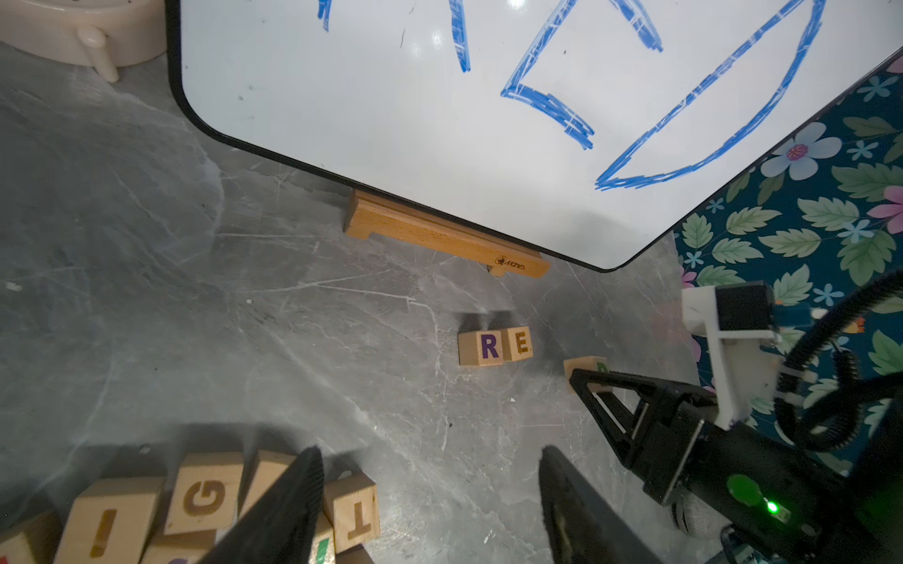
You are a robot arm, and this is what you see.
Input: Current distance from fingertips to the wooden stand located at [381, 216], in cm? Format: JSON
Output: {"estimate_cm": 16.0}
